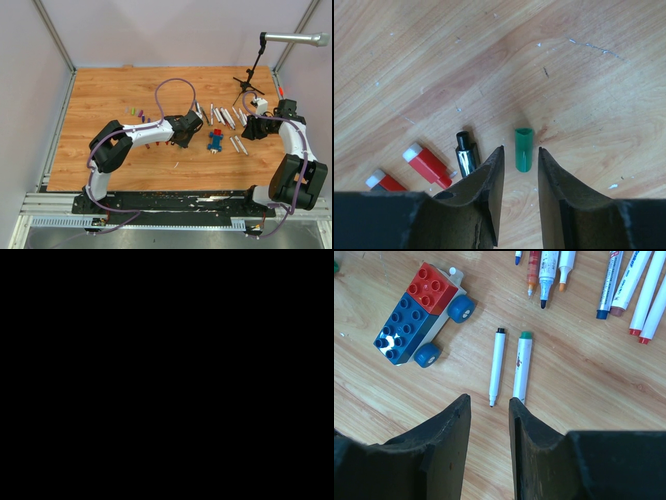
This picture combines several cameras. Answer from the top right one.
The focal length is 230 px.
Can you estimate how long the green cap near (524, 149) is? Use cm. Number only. 3.2
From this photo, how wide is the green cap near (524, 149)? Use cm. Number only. 1.2
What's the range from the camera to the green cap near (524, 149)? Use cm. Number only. 15.3
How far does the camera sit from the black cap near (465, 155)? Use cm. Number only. 15.6
